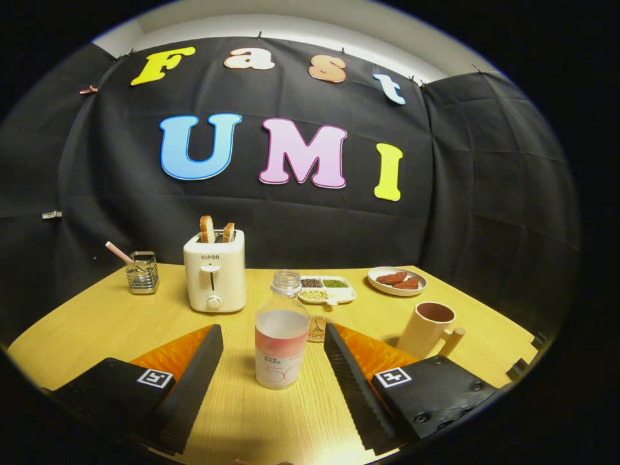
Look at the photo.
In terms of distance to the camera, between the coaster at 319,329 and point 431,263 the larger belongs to point 431,263.
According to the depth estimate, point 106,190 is 48.7 cm from the camera.
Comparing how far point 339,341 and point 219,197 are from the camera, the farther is point 219,197.
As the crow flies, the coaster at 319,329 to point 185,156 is 72.2 cm.
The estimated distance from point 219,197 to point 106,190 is 46.3 cm.
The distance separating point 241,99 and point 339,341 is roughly 89.5 cm.
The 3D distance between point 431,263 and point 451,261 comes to 13.4 cm.
